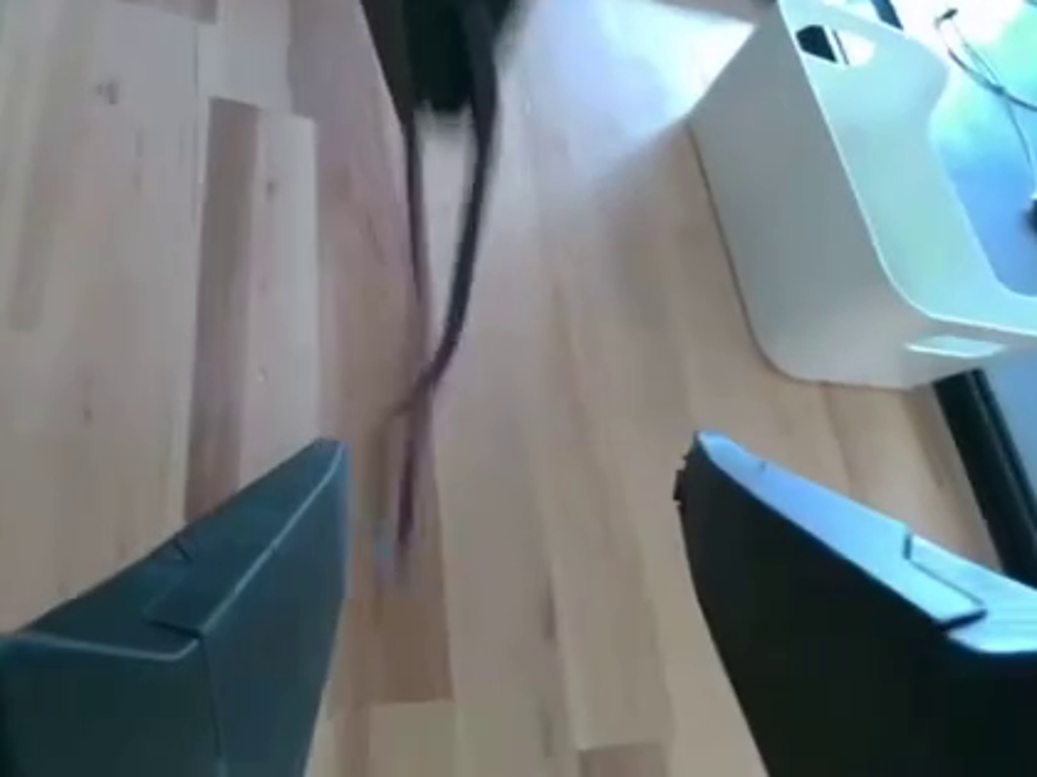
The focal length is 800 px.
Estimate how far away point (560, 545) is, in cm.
30.2
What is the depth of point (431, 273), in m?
0.334
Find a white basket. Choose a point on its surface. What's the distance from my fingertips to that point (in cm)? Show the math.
Where the fingertips would meet: at (526, 470), depth ≈ 10.9 cm
White basket: at (882, 305), depth ≈ 34.8 cm
Forward = object depth - fingertip depth = 34.8 - 10.9 = 23.9 cm
Right of the fingertips ≈ 17.9 cm
Down from the fingertips ≈ -3.1 cm
Distance = √(forward² + right² + down²) = √(23.9² + 17.9² + (-3.1)²) = 30.0 cm
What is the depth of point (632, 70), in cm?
46.5
